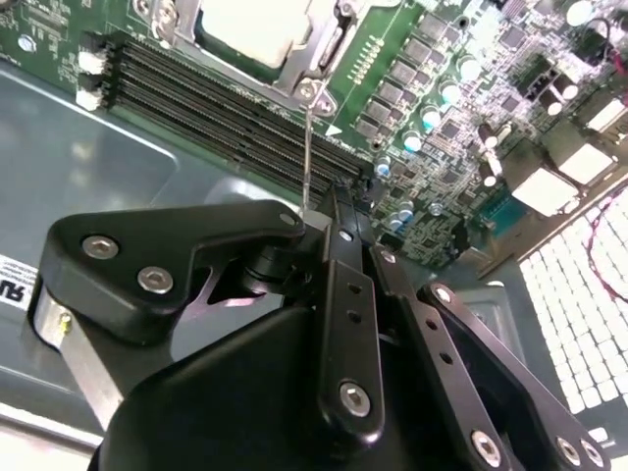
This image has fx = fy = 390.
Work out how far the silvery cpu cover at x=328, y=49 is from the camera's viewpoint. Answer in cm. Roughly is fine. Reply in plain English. The silvery cpu cover at x=328, y=49 sits about 17 centimeters away.
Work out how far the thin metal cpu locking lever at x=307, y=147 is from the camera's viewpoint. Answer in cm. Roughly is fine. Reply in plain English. The thin metal cpu locking lever at x=307, y=147 sits about 20 centimeters away.
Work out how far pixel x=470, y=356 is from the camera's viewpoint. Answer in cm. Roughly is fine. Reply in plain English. Pixel x=470, y=356 sits about 10 centimeters away.
